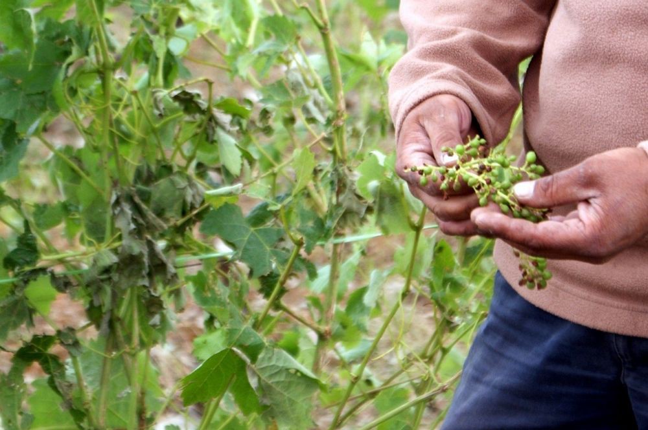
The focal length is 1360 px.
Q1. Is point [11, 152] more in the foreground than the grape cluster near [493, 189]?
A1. No

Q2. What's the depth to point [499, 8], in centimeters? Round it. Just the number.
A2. 119

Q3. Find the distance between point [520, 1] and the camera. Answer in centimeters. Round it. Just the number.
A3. 119

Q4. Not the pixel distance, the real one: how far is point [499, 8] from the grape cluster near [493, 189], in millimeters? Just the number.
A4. 251

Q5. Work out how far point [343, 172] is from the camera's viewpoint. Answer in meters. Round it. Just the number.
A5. 1.35

